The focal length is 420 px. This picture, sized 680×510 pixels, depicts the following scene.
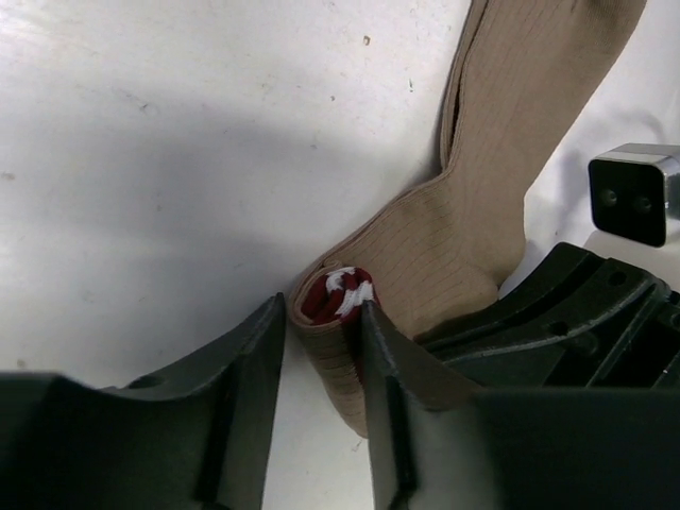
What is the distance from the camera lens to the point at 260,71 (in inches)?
4.86

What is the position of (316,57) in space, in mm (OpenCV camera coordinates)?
(-7, -64, 132)

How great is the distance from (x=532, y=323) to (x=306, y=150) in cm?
12.0

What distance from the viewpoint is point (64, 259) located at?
0.361 ft

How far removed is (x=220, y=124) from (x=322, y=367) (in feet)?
0.287

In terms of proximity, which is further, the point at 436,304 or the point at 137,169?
the point at 436,304

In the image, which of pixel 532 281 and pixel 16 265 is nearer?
pixel 16 265

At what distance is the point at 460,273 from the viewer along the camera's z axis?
0.628ft

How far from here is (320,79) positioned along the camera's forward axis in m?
0.135

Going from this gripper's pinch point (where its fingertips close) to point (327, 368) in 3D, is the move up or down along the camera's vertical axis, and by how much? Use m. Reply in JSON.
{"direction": "down", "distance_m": 0.022}

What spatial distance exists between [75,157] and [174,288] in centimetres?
4.6

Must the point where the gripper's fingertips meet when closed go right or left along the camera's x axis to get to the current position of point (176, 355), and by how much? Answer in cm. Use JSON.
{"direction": "left", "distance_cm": 4.7}

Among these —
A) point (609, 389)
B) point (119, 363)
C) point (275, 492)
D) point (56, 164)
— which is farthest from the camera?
point (275, 492)

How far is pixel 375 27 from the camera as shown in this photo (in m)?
0.140

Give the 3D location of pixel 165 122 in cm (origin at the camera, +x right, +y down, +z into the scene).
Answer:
(-4.8, -3.7, 11.3)

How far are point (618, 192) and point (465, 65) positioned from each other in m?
0.101

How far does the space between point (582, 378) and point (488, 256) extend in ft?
0.215

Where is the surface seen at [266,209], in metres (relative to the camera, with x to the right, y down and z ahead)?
(-0.024, -0.016, 0.139)

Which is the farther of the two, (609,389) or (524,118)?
(524,118)

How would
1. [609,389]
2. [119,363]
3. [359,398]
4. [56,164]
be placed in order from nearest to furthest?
[609,389], [56,164], [119,363], [359,398]

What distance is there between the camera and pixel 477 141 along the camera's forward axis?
0.604 ft

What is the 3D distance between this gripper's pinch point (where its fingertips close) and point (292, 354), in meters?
0.028

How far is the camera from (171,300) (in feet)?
0.427

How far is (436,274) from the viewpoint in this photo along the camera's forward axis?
185 millimetres

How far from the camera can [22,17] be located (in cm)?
9.1

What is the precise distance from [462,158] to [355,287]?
7.8 cm

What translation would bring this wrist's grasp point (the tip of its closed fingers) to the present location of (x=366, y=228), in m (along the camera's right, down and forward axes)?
(0.017, -0.029, 0.013)
